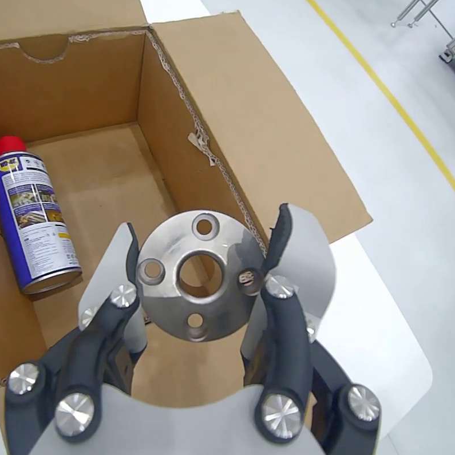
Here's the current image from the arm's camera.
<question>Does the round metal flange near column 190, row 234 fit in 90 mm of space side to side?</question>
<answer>yes</answer>
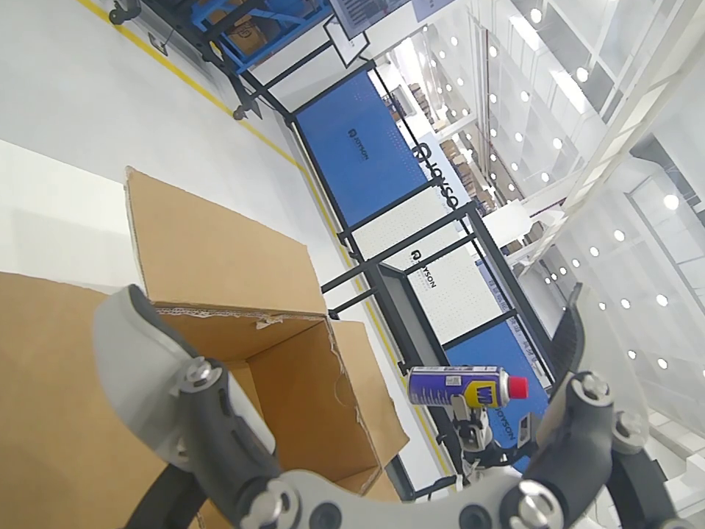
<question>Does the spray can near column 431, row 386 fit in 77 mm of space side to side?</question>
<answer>yes</answer>
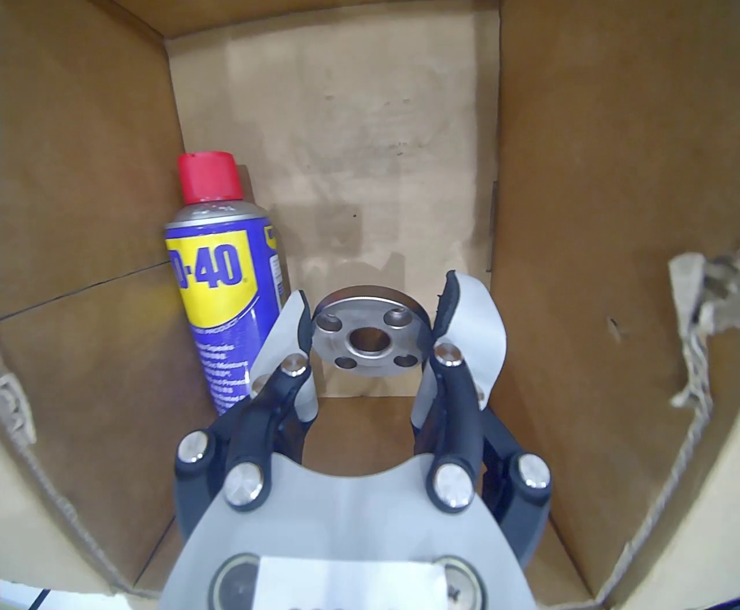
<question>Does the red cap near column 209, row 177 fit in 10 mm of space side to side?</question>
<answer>no</answer>
